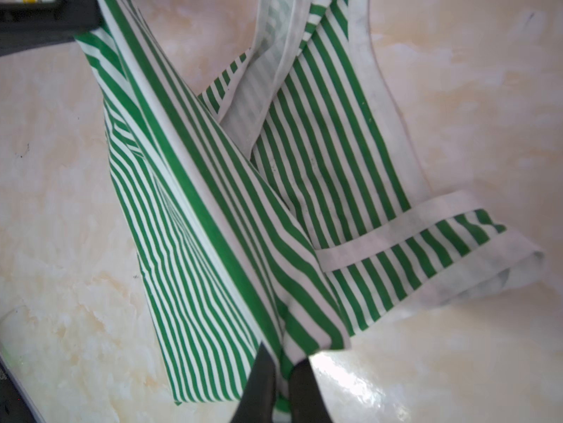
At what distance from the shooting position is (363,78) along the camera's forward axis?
0.15m

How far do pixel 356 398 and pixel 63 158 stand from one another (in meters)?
0.38

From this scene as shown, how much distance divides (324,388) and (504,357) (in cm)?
10.1

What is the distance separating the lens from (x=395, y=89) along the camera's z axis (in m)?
0.14

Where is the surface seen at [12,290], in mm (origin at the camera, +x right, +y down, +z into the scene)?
(-379, 104, 331)

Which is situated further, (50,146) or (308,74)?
(50,146)

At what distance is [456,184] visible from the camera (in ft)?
0.43

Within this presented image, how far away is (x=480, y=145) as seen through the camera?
12.7 centimetres

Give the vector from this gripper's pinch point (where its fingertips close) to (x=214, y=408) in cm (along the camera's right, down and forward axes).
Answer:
(-5.3, 10.0, 9.8)

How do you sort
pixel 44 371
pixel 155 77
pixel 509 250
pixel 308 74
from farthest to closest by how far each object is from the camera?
pixel 44 371 → pixel 308 74 → pixel 509 250 → pixel 155 77

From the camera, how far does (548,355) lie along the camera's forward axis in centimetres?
11.6

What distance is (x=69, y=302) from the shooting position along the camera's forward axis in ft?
0.91

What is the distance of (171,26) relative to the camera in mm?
218

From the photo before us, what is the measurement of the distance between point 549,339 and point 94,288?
0.37 metres

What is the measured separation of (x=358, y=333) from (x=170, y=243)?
163 mm

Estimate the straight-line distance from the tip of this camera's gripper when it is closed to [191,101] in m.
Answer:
0.10

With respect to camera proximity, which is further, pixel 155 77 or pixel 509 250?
pixel 509 250

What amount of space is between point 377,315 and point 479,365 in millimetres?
56

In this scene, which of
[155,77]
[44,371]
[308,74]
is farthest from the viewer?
[44,371]

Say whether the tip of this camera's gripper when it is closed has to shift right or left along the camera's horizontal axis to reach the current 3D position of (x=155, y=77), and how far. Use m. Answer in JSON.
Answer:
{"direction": "left", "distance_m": 0.047}

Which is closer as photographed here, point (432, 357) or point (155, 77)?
point (155, 77)

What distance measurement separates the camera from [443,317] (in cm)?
13.2

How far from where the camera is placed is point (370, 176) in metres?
0.14

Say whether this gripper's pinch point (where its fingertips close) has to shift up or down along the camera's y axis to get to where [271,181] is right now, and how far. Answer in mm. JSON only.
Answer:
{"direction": "up", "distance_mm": 69}

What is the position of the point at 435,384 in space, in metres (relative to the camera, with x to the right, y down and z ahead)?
(0.087, 0.091, 0.134)

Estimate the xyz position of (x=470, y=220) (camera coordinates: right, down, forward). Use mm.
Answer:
(99, 4, 124)

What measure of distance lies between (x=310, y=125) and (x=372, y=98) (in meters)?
0.04
